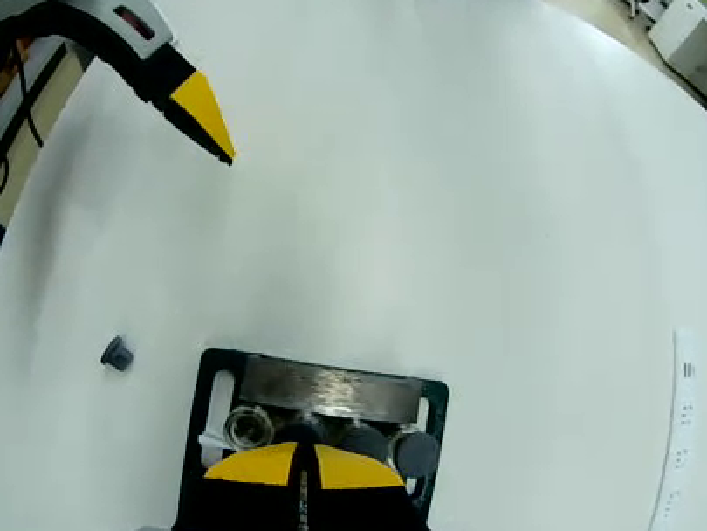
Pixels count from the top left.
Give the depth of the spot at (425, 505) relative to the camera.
17.5 centimeters
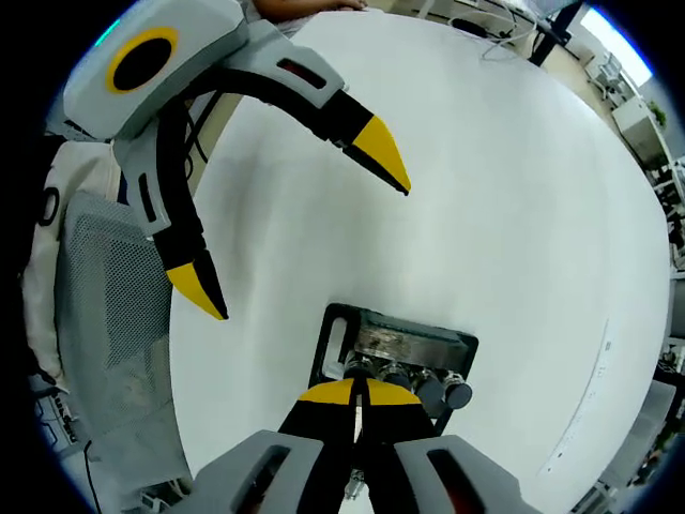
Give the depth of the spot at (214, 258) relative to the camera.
19.8 centimeters
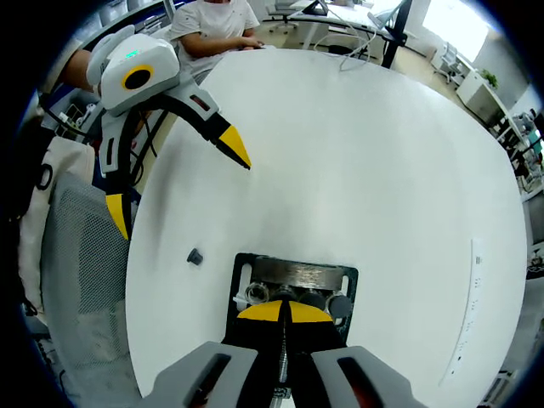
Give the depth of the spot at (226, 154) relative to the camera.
18.1 centimeters
